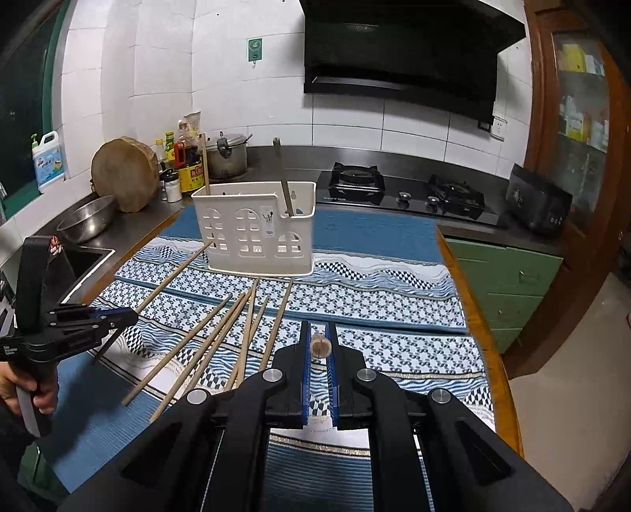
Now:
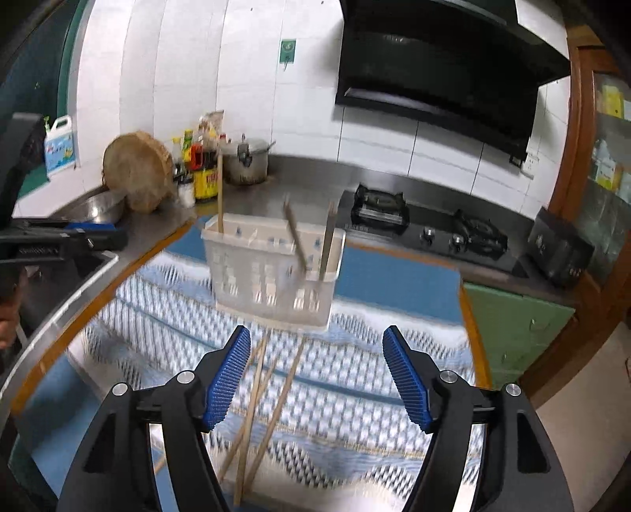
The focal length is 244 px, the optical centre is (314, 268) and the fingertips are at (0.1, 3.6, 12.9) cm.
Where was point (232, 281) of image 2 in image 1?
[221, 237]
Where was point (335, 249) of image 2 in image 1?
[309, 198]
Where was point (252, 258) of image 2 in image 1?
[237, 208]
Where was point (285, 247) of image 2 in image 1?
[265, 193]
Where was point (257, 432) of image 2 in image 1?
[252, 364]
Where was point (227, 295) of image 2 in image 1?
[218, 254]
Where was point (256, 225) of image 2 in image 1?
[239, 188]
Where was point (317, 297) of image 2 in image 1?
[298, 240]
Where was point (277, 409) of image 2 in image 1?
[270, 342]
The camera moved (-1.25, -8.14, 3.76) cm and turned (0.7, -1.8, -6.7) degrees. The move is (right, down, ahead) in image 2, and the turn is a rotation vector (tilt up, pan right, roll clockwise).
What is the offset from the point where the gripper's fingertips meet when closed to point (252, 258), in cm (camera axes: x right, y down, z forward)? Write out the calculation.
Match in image 1: (237, 208)
Lens distortion: too large to triangulate
Depth by eye ≈ 30.5 cm
Right of the camera = (x − centre x) × depth ÷ focal length = (252 − 314) × 30.5 ÷ 244 = -7.8 cm
Down from the camera = (y − centre y) × depth ÷ focal length = (258 − 268) × 30.5 ÷ 244 = -1.2 cm
Offset = (right, down, depth) − fingertips = (-7.8, -1.2, 30.5) − (0.1, 3.6, 12.9) = (-7.9, -4.8, 17.6) cm
Would closing now pinch that exact spot? no
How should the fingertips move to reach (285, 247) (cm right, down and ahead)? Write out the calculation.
Match in image 1: (265, 193)
Lens distortion: too large to triangulate
Depth by eye ≈ 28.8 cm
Right of the camera = (x − centre x) × depth ÷ focal length = (285 − 314) × 28.8 ÷ 244 = -3.4 cm
Down from the camera = (y − centre y) × depth ÷ focal length = (247 − 268) × 28.8 ÷ 244 = -2.5 cm
Offset = (right, down, depth) − fingertips = (-3.4, -2.5, 28.8) − (0.1, 3.6, 12.9) = (-3.5, -6.1, 15.9) cm
Would closing now pinch that exact spot? no
